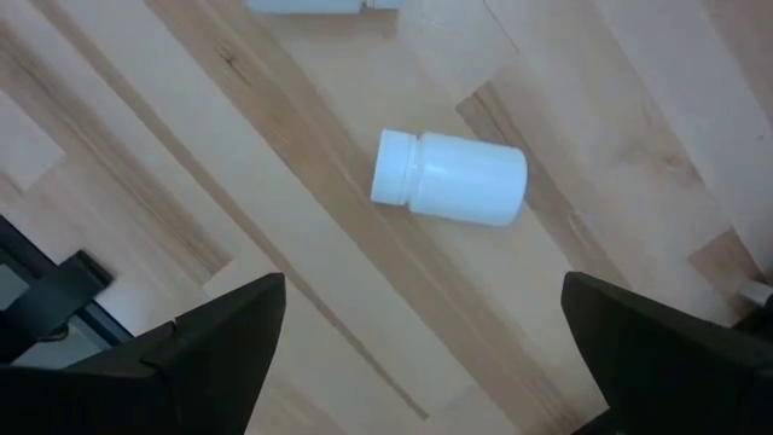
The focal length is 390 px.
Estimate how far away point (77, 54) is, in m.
0.198
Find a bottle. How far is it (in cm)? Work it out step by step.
Pixel: (443, 174)
Endpoints: (375, 164), (524, 190)
Size in the image = √((524 − 375)² + (190 − 164)²) = 151 px
Physical size ≈ 6.9 cm
Depth = focal length × physical size / size in the image = 390 × 6.9 / 151 = 17.8 cm
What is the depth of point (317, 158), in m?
0.213
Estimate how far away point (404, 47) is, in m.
0.202
